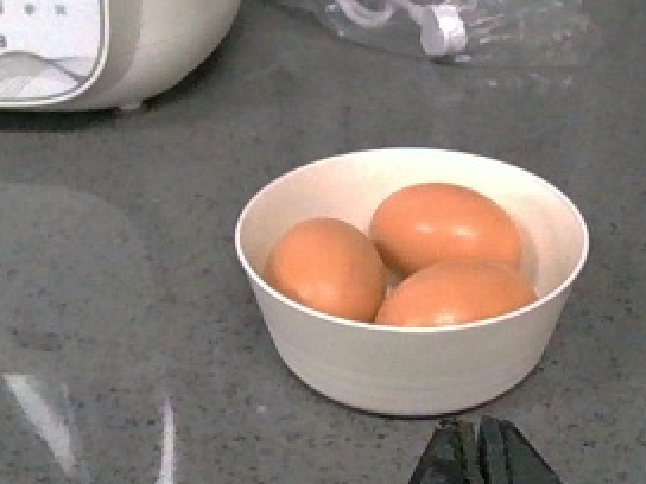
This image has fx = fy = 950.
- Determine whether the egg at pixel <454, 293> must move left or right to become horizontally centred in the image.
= left
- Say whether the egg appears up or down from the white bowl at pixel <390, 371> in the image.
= up
